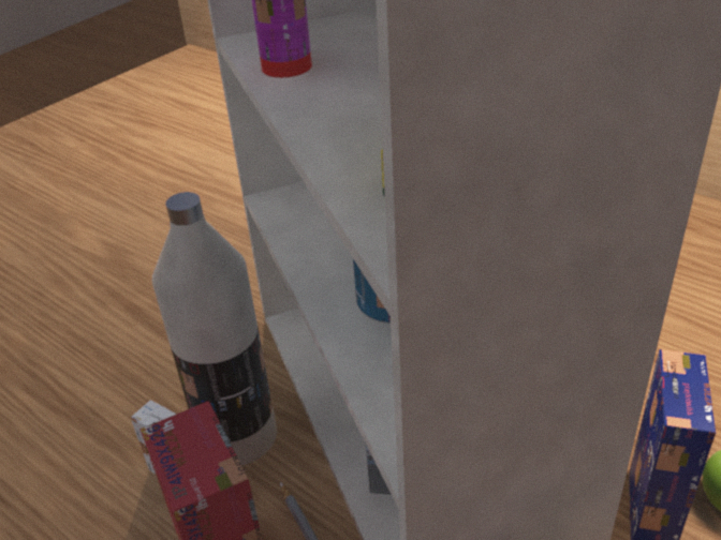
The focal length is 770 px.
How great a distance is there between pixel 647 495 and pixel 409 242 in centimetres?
41.5

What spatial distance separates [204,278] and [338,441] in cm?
25.9

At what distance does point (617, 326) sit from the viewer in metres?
0.507

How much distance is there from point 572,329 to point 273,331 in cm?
54.9

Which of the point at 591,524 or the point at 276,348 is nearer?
the point at 591,524

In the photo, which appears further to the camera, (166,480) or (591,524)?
(591,524)

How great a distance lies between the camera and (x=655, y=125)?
0.418 metres

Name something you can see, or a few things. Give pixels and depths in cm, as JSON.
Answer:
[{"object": "box", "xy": [671, 447], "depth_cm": 63.5}, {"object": "bottle", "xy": [214, 327], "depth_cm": 71.1}]

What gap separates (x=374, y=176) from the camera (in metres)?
0.546

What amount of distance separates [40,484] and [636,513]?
0.608 meters

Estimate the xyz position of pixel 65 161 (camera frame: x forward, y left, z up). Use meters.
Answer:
(1.395, 0.533, 0.197)

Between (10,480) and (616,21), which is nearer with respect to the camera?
(616,21)

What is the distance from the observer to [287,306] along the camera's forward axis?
3.300ft

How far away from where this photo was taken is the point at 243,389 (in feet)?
2.528

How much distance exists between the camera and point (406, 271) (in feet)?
1.351

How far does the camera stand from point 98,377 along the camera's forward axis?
3.118ft

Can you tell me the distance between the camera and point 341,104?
25.18 inches

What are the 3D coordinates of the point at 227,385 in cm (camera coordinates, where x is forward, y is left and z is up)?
(75.7, 13.0, -11.3)
